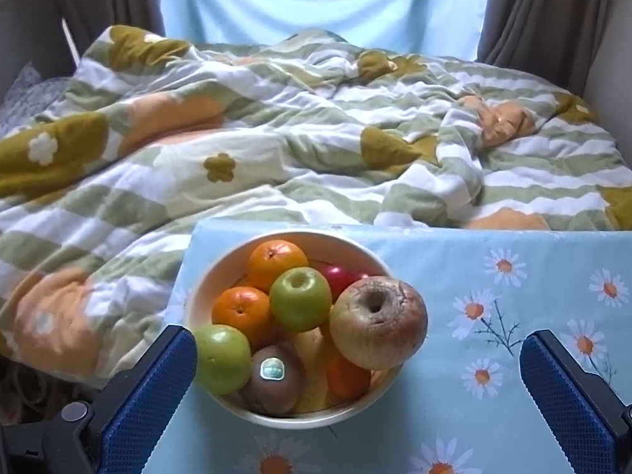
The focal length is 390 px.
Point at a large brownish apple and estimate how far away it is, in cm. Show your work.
Location: (377, 323)
Opposite edges: (344, 357), (413, 287)
Size in the image = sqrt((413 - 344)^2 + (357 - 287)^2) = 98 px
Real size ≈ 7.1 cm
Depth = focal length * real size / size in the image = 390 * 7.1 / 98 = 28.3 cm
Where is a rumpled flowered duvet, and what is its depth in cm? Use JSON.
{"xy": [249, 163], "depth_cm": 75.4}
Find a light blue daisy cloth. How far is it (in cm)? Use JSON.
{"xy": [489, 432], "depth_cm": 28.5}
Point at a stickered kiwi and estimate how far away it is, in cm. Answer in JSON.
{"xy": [273, 379], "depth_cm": 26.7}
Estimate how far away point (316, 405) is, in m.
0.29
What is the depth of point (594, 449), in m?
0.06
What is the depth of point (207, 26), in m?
1.35
